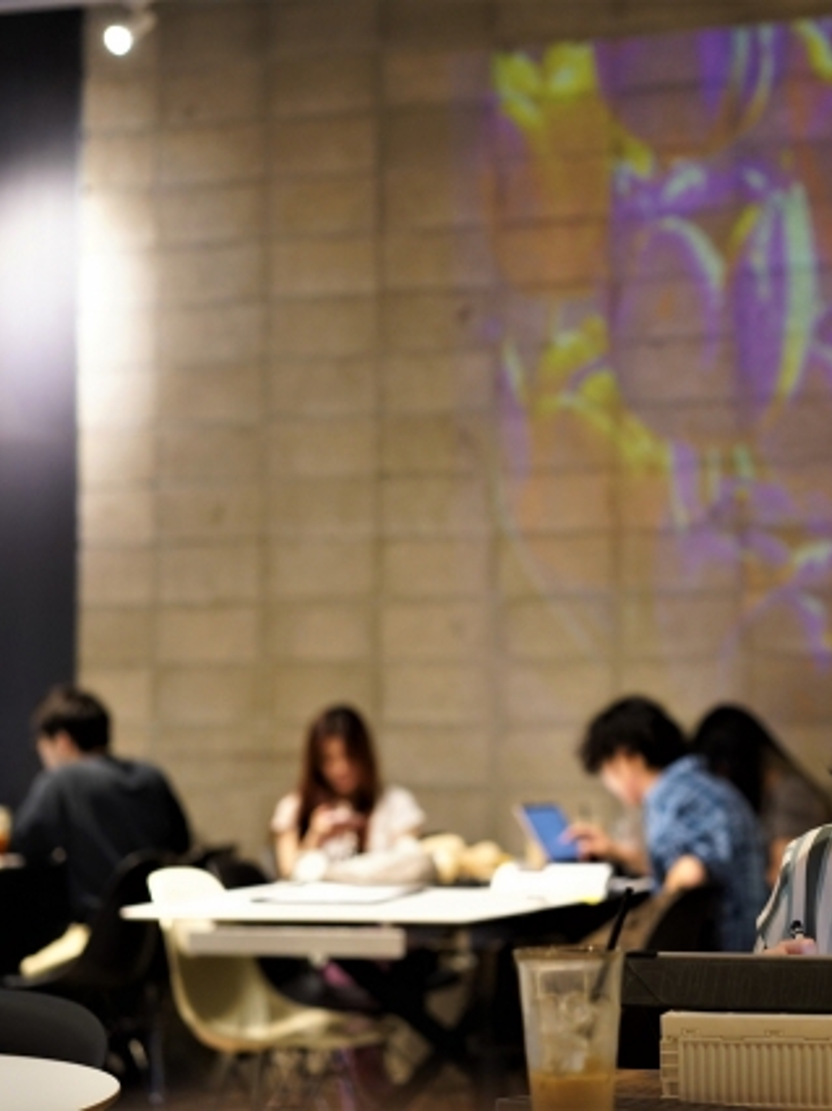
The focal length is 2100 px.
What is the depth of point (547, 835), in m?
7.652
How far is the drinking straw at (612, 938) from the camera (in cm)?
186.1
